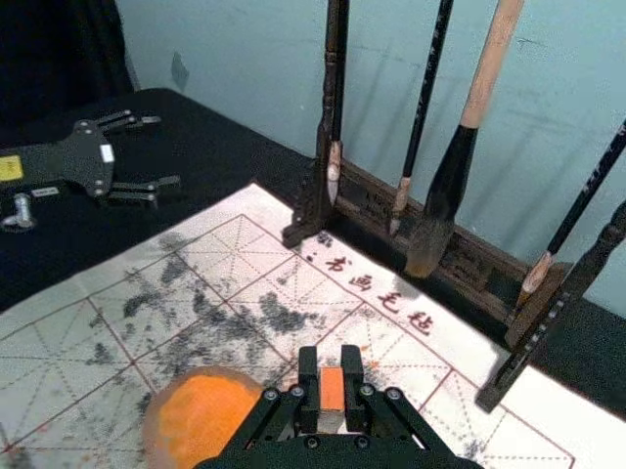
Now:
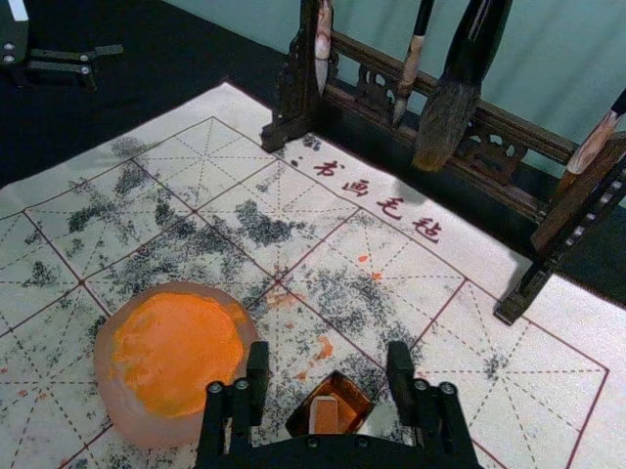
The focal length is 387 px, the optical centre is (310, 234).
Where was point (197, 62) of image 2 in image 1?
[230, 163]
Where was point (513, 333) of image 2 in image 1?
[491, 420]
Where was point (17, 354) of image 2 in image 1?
[81, 423]
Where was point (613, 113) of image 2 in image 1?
[548, 253]
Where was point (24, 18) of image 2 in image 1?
[111, 159]
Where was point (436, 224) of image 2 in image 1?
[428, 317]
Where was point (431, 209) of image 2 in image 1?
[425, 303]
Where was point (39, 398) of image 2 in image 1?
[98, 462]
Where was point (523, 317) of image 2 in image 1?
[501, 405]
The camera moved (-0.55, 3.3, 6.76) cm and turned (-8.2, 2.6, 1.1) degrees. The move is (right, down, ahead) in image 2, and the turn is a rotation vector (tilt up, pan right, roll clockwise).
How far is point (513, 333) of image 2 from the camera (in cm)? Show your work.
Match in image 1: (491, 420)
Lens distortion: small
With the camera's turn undone = (491, 420) rotated by (8.2, -2.6, -1.1) degrees = (464, 350)
Parallax in x = 464 - 513 = -49 px
Pixels from centre = 464 - 310 = 154 px
Depth = (focal length · move right - pixels from centre · move ahead) / parallax = (387 · (-0.55) - 154 · 6.76) / (-49) = (-212.85 - 1041.04) / (-49) = -1253.89 / (-49) = 25.6 cm
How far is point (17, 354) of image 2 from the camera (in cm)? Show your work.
Match in image 1: (81, 423)
Lens distortion: small
With the camera's turn undone = (81, 423) rotated by (8.2, -2.6, -1.1) degrees = (74, 367)
Parallax in x = 74 - 17 = 57 px
Pixels from centre = 74 - 310 = -236 px
Depth = (focal length · move right - pixels from centre · move ahead) / parallax = (387 · (-0.55) - (-236) · 6.76) / 57 = (-212.85 - (-1595.36)) / 57 = 1382.51 / 57 = 24.3 cm
